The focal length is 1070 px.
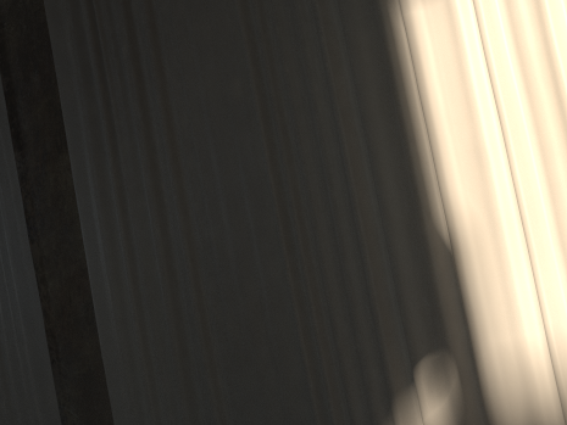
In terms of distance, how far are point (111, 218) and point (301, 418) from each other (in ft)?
9.80

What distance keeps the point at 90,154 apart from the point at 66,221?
93 centimetres

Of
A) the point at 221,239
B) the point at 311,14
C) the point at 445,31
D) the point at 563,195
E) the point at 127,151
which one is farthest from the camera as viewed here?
the point at 127,151

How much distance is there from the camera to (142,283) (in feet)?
32.7

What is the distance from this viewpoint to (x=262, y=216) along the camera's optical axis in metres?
8.90

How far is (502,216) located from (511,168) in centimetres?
33

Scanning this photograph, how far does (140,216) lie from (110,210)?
1.66 feet

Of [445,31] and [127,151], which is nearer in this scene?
[445,31]

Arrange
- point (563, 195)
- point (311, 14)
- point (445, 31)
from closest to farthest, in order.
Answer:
point (563, 195) < point (445, 31) < point (311, 14)

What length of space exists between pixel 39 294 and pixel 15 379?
96 centimetres

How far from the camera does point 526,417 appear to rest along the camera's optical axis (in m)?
7.18

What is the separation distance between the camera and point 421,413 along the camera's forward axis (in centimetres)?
772

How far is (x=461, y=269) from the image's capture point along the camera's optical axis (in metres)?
7.52

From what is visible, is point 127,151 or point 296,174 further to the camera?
point 127,151

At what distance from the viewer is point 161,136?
32.3 feet

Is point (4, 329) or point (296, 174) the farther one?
point (4, 329)

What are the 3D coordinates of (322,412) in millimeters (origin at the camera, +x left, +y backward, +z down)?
(-311, -8393, 1583)

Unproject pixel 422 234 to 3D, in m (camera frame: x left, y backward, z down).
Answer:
(-1.00, -7.79, 0.16)

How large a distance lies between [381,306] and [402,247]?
475mm

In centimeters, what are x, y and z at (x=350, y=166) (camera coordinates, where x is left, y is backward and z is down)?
(-51, -825, -34)

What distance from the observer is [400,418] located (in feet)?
25.7

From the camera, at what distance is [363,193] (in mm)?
8226

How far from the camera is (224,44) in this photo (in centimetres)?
927
